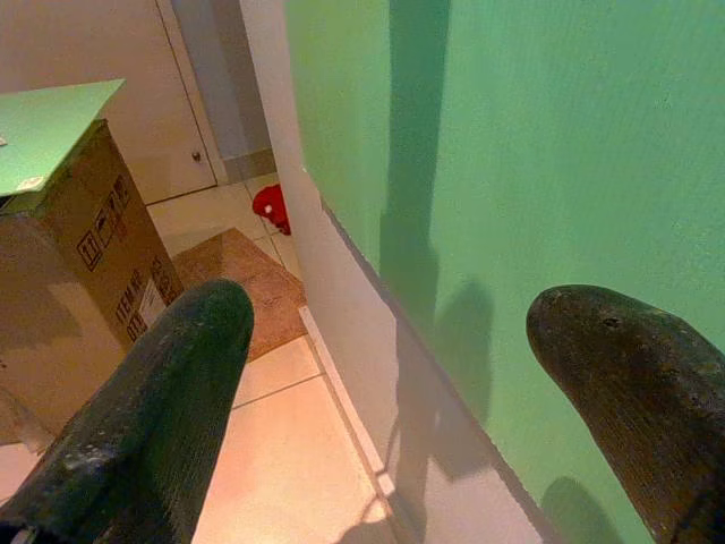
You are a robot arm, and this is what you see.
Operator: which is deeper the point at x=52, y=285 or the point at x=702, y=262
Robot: the point at x=52, y=285
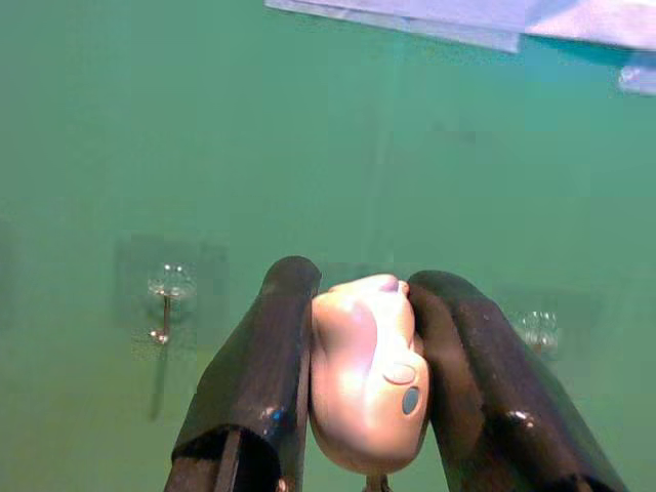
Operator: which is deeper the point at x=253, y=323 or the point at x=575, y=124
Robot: the point at x=575, y=124
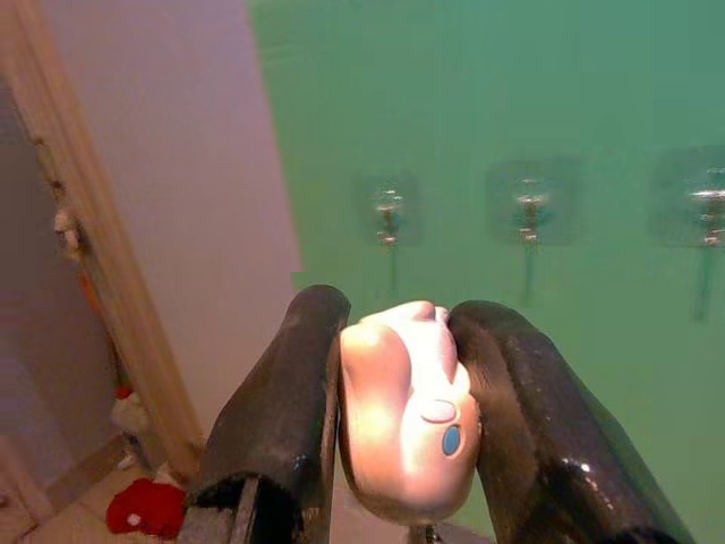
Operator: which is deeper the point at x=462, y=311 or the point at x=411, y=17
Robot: the point at x=411, y=17
